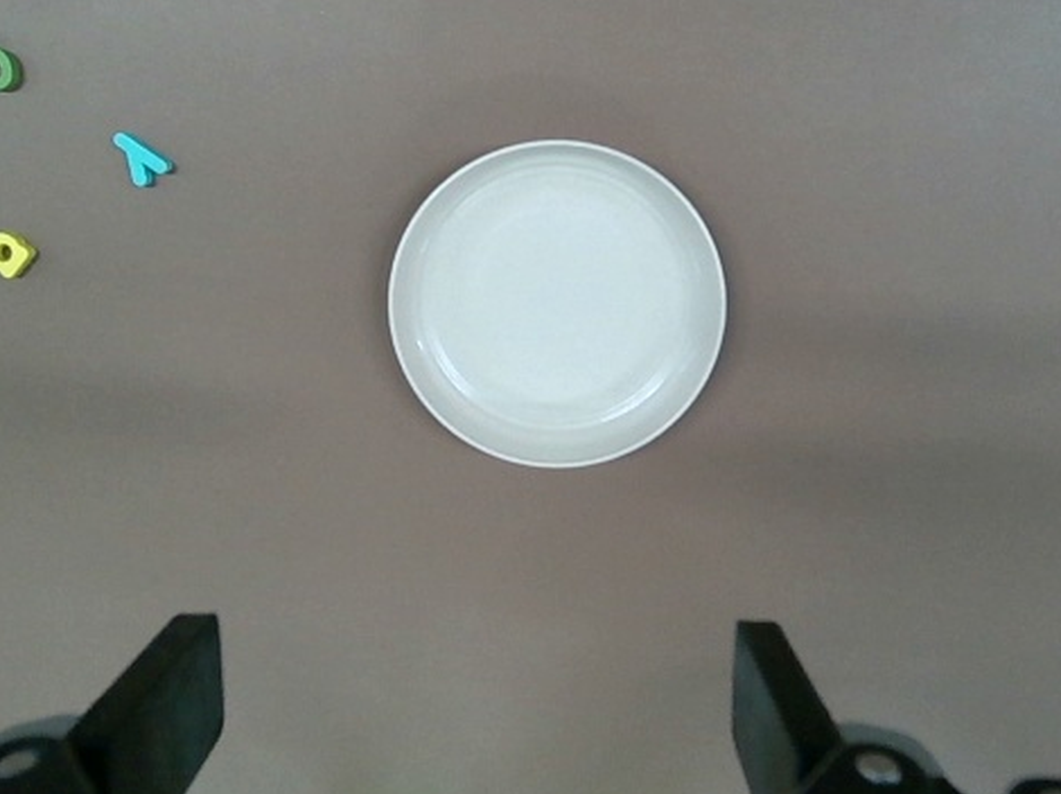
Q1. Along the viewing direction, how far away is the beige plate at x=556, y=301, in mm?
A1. 533 millimeters

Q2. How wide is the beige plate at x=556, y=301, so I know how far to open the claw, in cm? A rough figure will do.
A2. 20 centimeters

